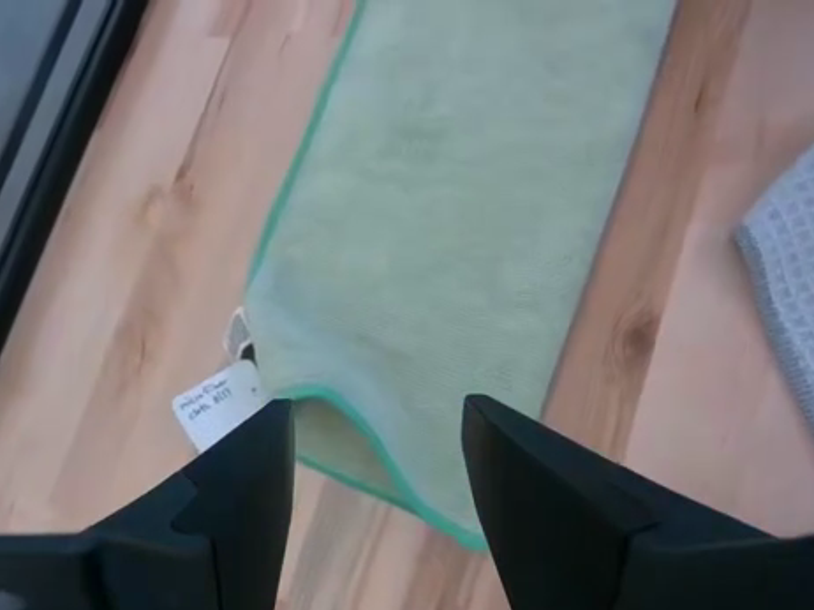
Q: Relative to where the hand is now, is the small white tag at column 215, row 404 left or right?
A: left
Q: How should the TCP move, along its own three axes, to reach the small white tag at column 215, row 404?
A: left by 6.9 cm; down by 9.3 cm; forward by 18.1 cm
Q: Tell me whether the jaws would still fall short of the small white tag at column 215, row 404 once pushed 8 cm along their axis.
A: yes
